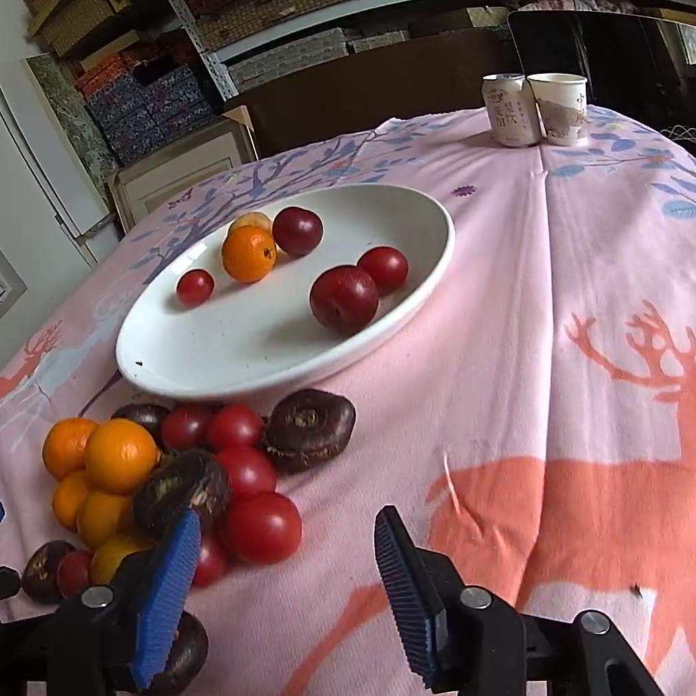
the red tomato at (264, 522) est. width	30 millimetres.
distance camera to the red tomato at (264, 522)	160 millimetres.
3D distance between the white plate at (257, 335) and the red tomato at (264, 522)	158 millimetres.
